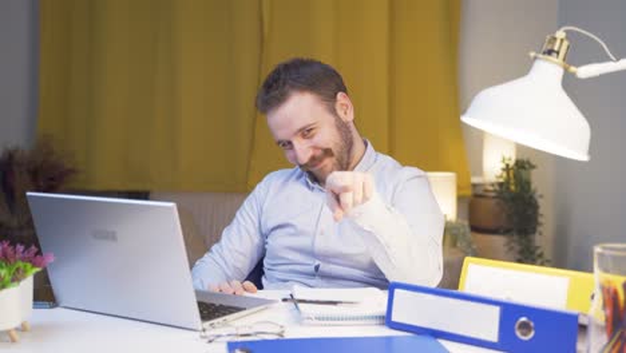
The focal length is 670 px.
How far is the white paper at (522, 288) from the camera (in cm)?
116.8
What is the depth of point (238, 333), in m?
1.132
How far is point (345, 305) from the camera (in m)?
1.201
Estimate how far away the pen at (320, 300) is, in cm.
125.8
